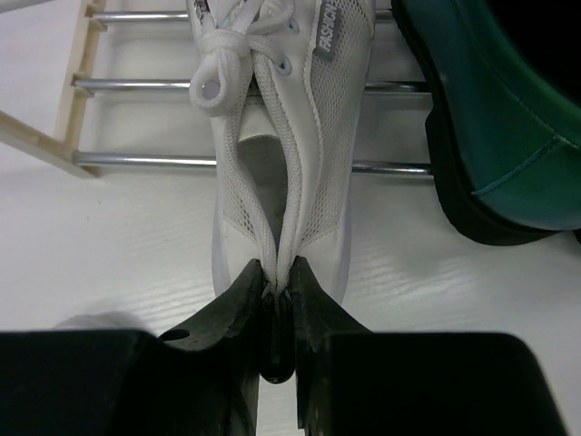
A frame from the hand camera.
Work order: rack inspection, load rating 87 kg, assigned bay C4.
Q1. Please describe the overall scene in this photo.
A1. A black gripper is pinching the heel of a white lace-up shoe in the centre of the view. Behind it is a rack with metal rods and a pale frame, and another shoe with a dark sole stands to the right. The surface around them is pale.

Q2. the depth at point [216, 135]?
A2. 12.4 centimetres.

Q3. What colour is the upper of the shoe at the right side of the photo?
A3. The upper of that shoe is dark green.

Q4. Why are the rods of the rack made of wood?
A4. The rods are not wooden; they appear to be shiny metal.

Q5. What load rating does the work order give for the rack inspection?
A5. 87 kg

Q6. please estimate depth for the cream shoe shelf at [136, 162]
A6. 24.5 centimetres.

